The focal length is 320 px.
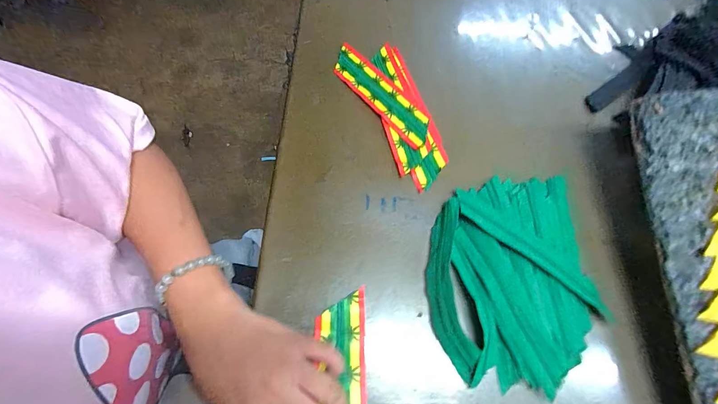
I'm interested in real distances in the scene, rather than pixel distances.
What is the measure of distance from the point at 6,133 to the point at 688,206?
51.3 centimetres

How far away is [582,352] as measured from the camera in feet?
0.955

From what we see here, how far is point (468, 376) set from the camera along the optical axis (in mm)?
283

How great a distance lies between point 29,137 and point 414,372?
0.327 meters

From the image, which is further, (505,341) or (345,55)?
(345,55)

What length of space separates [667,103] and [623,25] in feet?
1.028

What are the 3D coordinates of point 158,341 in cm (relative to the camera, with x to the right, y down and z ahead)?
(-15.8, 11.0, 25.3)

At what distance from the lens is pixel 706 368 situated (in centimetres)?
25.6

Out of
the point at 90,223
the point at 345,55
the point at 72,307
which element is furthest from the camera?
the point at 345,55

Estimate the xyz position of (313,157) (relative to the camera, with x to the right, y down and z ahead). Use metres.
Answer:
(-0.052, -0.051, 0.365)

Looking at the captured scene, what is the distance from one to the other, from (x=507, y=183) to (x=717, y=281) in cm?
18.4

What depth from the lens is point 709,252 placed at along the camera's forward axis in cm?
27.9

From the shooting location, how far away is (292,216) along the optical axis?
34.1cm

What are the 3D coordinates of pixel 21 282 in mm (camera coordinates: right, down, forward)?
(-180, 43, 171)

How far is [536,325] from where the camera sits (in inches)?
11.42

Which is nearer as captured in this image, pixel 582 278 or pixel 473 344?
pixel 473 344

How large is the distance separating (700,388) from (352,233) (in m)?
0.309

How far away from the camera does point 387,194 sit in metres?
0.356

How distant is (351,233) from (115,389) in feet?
0.715

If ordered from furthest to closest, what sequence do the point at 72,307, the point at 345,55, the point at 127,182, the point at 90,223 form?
the point at 345,55
the point at 127,182
the point at 90,223
the point at 72,307

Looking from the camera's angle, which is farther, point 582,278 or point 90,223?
point 582,278

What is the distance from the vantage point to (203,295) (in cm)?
24.8

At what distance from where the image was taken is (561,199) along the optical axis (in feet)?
1.172
